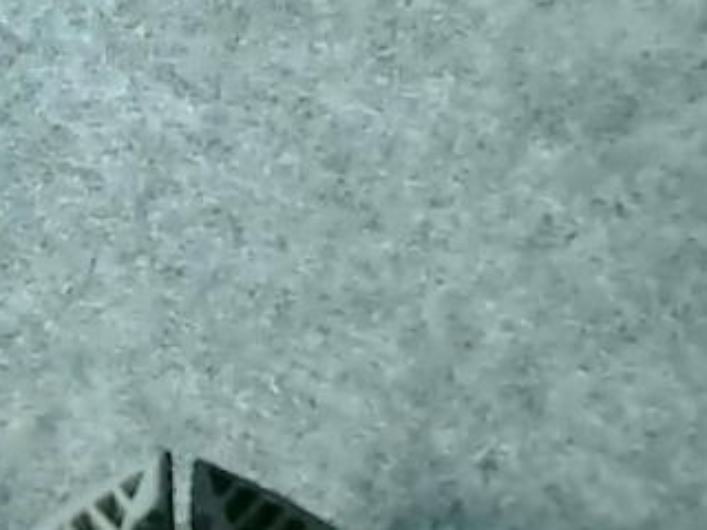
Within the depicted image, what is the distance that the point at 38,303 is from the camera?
0.163 meters

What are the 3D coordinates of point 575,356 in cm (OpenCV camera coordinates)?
(3.4, 1.4, 15.8)

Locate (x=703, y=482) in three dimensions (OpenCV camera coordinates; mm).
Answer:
(52, 32, 154)

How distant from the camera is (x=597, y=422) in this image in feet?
0.511

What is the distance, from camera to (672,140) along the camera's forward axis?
16.5 centimetres

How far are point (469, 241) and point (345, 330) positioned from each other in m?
0.024

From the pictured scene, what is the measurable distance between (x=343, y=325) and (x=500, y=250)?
27mm

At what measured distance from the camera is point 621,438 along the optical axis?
0.155 metres

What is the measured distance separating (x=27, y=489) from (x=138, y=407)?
22 mm

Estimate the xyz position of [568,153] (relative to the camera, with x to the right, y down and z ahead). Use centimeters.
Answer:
(3.4, -1.8, 16.5)

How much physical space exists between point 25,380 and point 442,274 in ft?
0.230

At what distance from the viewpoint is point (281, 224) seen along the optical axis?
16.4cm

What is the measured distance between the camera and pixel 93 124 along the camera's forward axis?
0.558ft

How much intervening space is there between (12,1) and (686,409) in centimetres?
13.2

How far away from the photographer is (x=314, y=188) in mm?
165

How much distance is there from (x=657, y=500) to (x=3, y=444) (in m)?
0.102

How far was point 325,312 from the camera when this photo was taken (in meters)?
0.160

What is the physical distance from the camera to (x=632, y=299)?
16.0 cm
